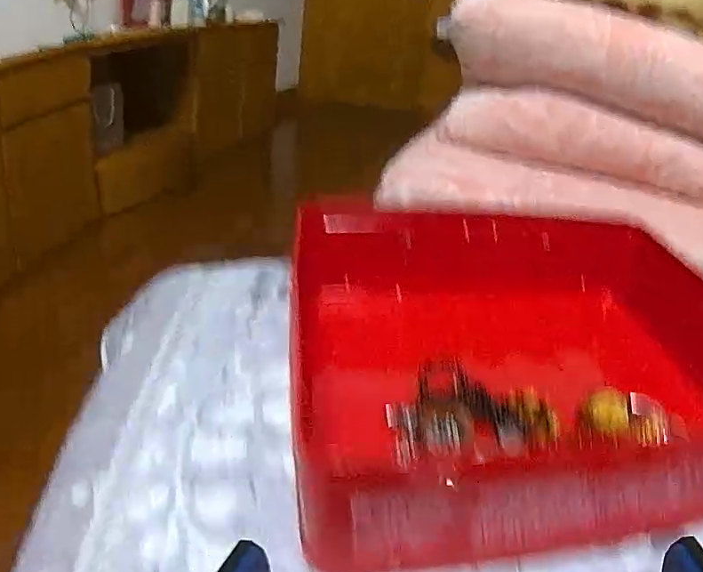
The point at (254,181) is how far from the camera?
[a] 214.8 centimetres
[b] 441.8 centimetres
a
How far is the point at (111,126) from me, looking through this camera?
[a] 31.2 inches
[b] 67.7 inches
b
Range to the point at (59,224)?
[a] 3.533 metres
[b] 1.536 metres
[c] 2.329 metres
b
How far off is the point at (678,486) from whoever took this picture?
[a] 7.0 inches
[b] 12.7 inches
a
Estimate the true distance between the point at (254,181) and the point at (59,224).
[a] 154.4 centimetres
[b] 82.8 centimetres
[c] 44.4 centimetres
b
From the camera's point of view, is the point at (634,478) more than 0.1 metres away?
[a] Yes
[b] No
a
